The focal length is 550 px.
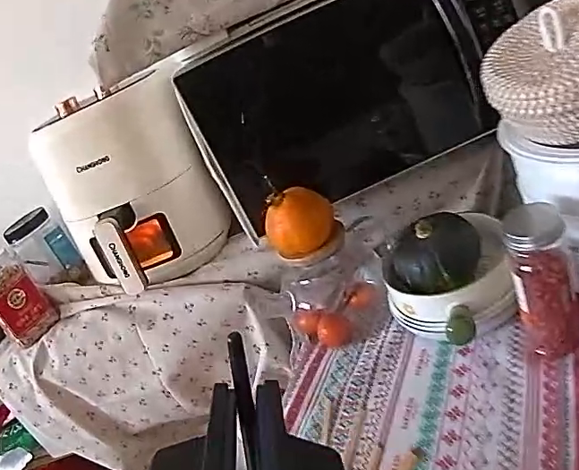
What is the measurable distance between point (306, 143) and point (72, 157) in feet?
1.098

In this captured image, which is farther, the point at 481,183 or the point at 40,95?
the point at 40,95

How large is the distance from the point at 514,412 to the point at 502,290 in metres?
0.128

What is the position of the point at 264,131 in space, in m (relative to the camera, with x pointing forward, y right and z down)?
(0.689, -0.031, -0.131)

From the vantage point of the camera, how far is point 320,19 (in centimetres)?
63.7

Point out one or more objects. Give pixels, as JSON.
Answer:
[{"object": "thin dark chopstick", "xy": [238, 359]}]

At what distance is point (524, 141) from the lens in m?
0.514

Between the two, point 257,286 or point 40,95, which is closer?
point 257,286

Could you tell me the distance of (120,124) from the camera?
2.438 ft

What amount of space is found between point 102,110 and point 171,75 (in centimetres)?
13.9

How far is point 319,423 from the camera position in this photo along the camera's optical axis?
57.2 cm

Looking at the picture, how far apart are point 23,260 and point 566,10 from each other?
0.917m

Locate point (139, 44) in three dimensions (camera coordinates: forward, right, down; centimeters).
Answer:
(58.4, -16.7, -21.8)

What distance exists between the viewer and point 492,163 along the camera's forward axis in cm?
74.6

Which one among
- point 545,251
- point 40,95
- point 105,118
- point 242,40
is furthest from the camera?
point 40,95

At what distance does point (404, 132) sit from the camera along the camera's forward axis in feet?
2.336

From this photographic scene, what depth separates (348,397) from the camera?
58.9cm

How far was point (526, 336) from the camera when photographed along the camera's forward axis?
1.762 feet
